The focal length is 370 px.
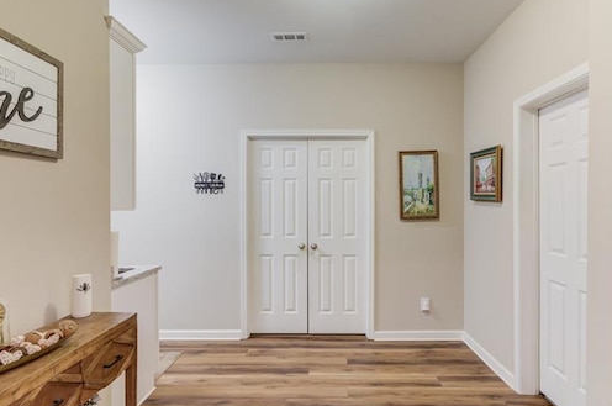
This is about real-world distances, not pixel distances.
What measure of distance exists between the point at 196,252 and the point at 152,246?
0.44 meters

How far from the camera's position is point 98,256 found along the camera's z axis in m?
2.00

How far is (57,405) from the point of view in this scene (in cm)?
128

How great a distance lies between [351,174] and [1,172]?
2741mm

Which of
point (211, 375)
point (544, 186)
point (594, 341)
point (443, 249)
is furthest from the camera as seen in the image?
point (443, 249)

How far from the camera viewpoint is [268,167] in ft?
12.1

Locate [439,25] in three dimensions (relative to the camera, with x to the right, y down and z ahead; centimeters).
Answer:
(102, -135, 274)

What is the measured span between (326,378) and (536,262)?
1734 millimetres

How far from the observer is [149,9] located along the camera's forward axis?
260 cm

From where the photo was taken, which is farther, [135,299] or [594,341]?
[135,299]

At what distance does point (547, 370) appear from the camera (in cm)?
236

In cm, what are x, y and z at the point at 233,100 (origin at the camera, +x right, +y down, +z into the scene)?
(-69, -100, 362)

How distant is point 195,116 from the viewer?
3635mm

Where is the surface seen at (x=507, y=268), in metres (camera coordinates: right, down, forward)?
(1.49, 0.48, 2.62)

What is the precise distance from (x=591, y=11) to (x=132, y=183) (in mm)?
2587

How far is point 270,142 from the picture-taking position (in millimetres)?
3688

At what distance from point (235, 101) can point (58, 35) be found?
76.2 inches

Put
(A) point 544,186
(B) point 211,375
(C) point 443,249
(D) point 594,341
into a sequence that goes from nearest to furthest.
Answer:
(D) point 594,341, (A) point 544,186, (B) point 211,375, (C) point 443,249

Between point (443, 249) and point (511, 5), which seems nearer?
point (511, 5)

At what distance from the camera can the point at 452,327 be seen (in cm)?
349

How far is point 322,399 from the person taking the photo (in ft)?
8.08

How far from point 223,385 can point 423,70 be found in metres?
3.25

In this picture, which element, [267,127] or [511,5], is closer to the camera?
[511,5]
